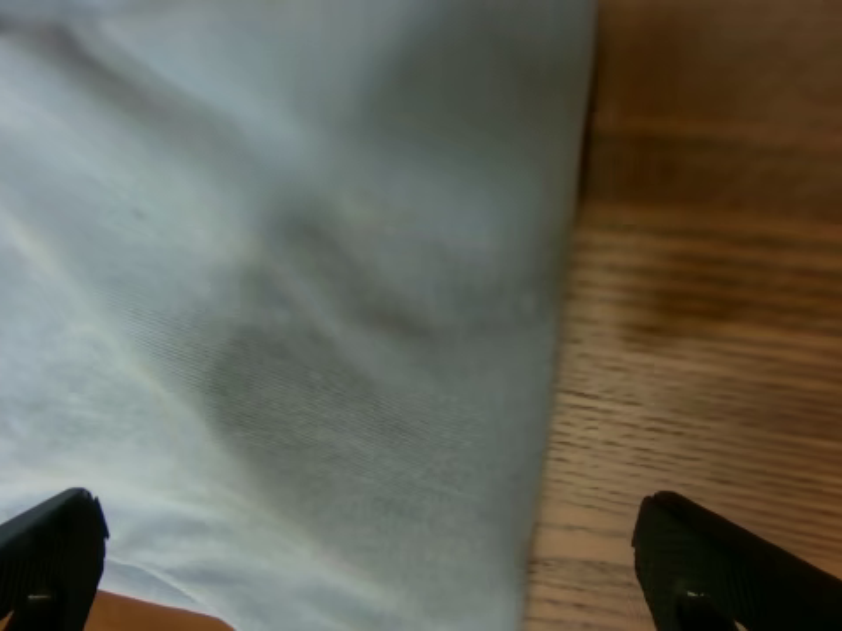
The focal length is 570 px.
Need the left-right offset of the grey garment at pixel (192, 212) wrt the fingertips. (in meters) Answer: 0.042 m left
Distance the end effector must still advance to draw level with the grey garment at pixel (192, 212)? (in meters) Answer: 0.061 m
